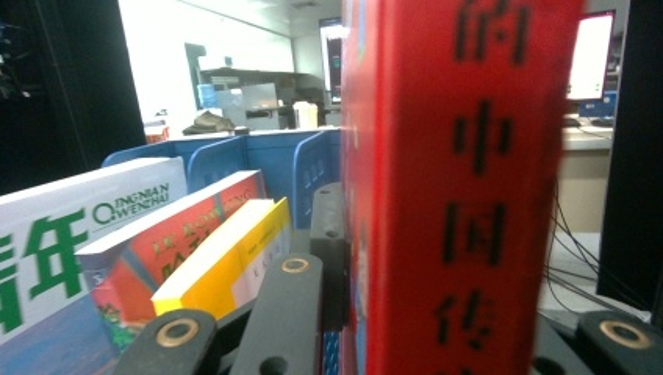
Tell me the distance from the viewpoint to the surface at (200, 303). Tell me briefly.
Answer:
Estimated at 6.6 inches.
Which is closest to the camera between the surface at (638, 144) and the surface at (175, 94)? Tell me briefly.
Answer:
Closer: the surface at (638, 144)
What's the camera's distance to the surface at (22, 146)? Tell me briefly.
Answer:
The surface at (22, 146) sits about 47.2 inches away.
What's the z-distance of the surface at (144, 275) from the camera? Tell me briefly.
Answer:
7.1 inches.
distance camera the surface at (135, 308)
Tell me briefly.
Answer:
Roughly 6.8 inches from the viewpoint.
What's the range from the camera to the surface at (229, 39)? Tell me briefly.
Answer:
Roughly 167.6 inches.
